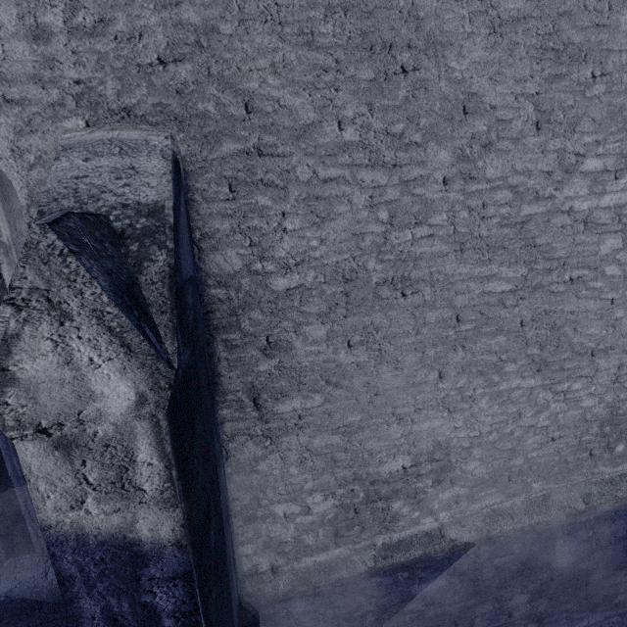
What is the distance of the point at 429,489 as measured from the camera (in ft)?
9.88

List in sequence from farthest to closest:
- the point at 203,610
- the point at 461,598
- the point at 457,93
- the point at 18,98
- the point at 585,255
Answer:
the point at 461,598 → the point at 585,255 → the point at 457,93 → the point at 18,98 → the point at 203,610

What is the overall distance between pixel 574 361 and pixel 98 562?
3.86 metres

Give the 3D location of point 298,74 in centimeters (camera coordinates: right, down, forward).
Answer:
(-10, -161, 211)

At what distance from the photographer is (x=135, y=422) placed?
47.0 inches

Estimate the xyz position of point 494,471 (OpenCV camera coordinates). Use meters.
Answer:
(1.80, 1.57, 3.12)

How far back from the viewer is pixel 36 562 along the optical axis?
2691 mm

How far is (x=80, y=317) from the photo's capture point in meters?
1.07

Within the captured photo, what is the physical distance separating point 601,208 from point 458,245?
1397mm

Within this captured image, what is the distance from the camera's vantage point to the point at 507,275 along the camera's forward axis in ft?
8.89

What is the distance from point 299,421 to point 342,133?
88.3 inches

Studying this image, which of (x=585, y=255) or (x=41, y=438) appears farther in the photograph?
(x=585, y=255)

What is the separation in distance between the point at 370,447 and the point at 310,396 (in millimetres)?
770

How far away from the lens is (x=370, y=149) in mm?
2293

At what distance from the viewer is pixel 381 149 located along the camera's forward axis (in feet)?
7.57

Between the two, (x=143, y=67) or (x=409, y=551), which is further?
(x=409, y=551)

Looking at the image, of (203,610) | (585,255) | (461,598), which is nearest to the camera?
(203,610)

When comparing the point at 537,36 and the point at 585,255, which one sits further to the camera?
the point at 585,255

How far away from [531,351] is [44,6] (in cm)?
430

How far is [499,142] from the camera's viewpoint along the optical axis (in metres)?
2.46

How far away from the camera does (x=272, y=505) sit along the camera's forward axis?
107 inches

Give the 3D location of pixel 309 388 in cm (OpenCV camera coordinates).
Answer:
(-4, 62, 257)

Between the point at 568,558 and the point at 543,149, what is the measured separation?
4106 mm
